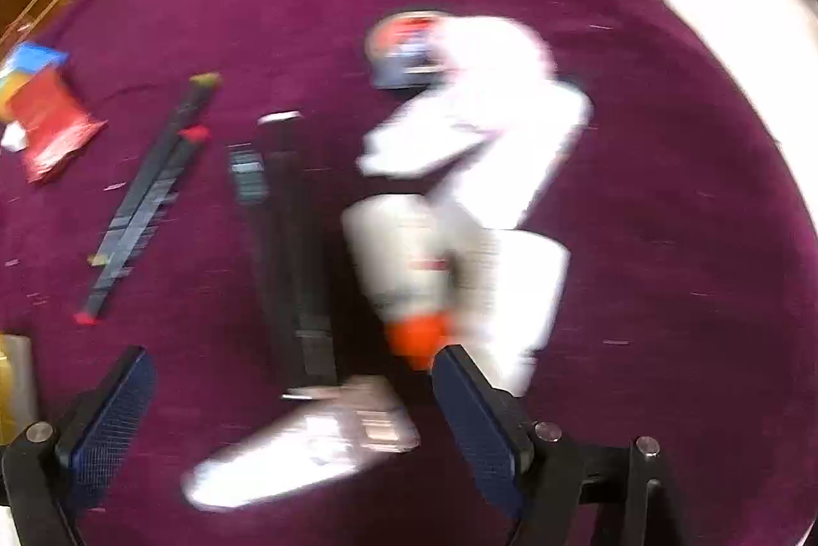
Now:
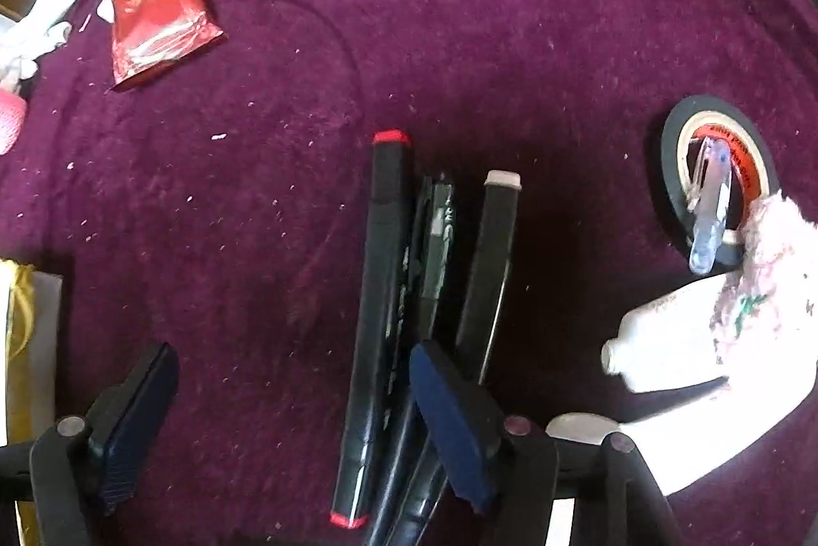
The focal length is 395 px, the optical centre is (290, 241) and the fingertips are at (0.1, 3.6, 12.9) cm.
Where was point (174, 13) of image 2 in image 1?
[67, 119]
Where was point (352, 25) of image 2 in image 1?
[191, 85]
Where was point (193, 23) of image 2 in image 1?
[83, 122]
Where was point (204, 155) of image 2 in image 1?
[110, 204]
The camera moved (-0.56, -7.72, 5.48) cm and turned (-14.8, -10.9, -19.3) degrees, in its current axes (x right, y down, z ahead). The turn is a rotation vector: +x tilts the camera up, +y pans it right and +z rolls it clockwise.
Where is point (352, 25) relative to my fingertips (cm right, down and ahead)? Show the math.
Same point in image 1: (191, 85)
Lens distortion: large, but it mostly cancels out here
Without the rotation = (191, 85) rotated by (14.8, 10.9, 19.3) degrees = (341, -60)
Shift in y = -60 - 25 = -85 px
Pixels from centre = -60 - 241 = -301 px
Depth = (focal length × move down - pixels from centre × move ahead) / shift = (395 × (-7.72) - (-301) × 5.48) / (-85) = (-3049.4 - (-1649.48)) / (-85) = -1399.92 / (-85) = 16.5 cm
Right of the camera ≈ 2.9 cm
Down from the camera ≈ -10.2 cm
Offset = (right, down, depth) - fingertips = (2.9, -10.2, 16.5) - (0.1, 3.6, 12.9) = (2.8, -13.8, 3.6) cm
Would closing now pinch that exact spot? no
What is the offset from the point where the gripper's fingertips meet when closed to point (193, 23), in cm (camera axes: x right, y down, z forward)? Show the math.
Same point in image 1: (83, 122)
Lens distortion: too large to triangulate
Depth by eye ≈ 21.3 cm
Right of the camera ≈ -6.0 cm
Down from the camera ≈ -13.6 cm
Offset = (right, down, depth) - fingertips = (-6.0, -13.6, 21.3) - (0.1, 3.6, 12.9) = (-6.1, -17.2, 8.4) cm
Would closing now pinch that exact spot? no
